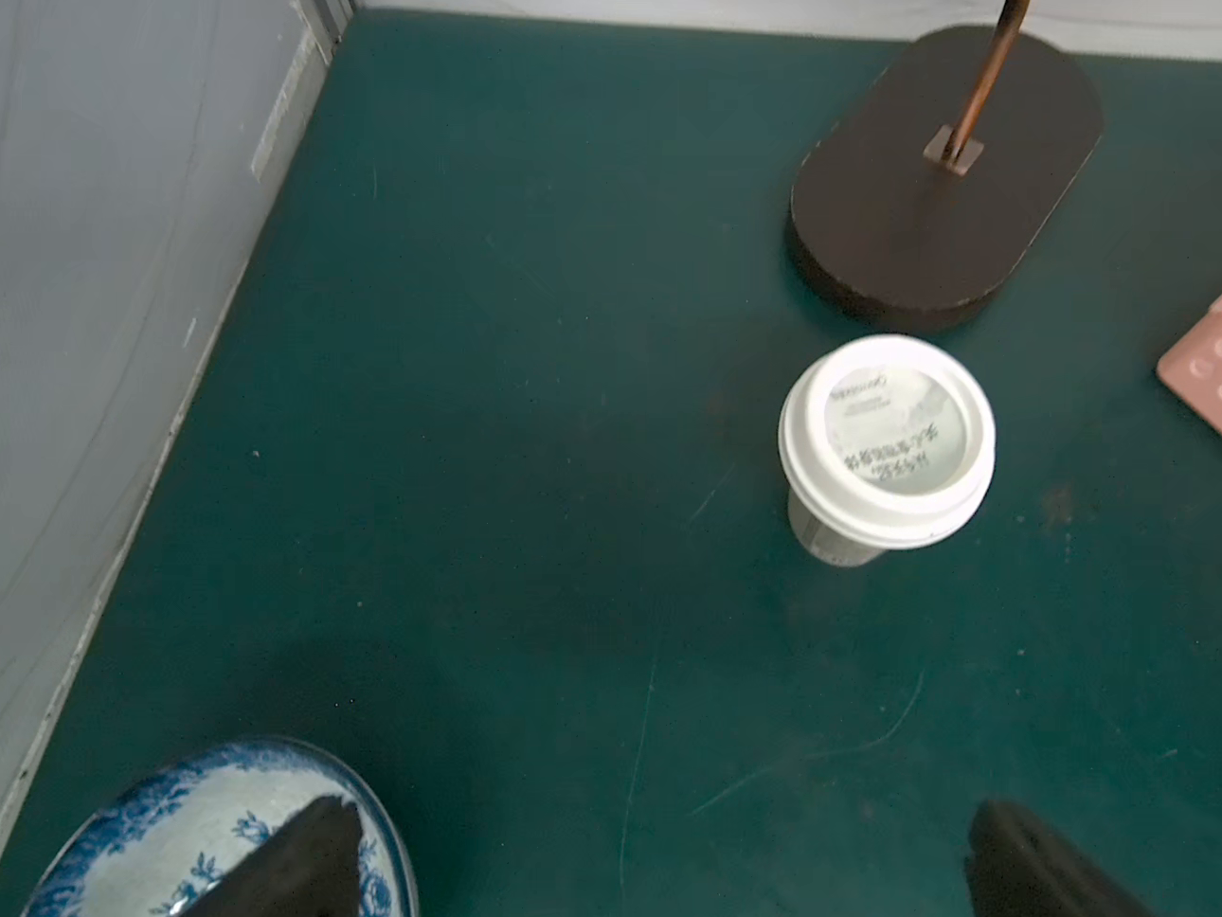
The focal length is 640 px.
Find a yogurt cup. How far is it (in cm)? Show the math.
Pixel: (889, 435)
Edge pixels: (785, 473), (992, 414)
Size in pixels = √((992 − 785)² + (473 − 414)²) = 215 px
Physical size ≈ 7.1 cm
Depth = focal length × physical size ÷ size in pixels = 640 × 7.1 ÷ 215 = 21.1 cm
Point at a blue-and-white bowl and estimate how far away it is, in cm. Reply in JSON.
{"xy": [150, 854], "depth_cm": 20.6}
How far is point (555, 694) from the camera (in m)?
0.255
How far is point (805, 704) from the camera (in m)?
0.252
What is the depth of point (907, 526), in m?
0.207
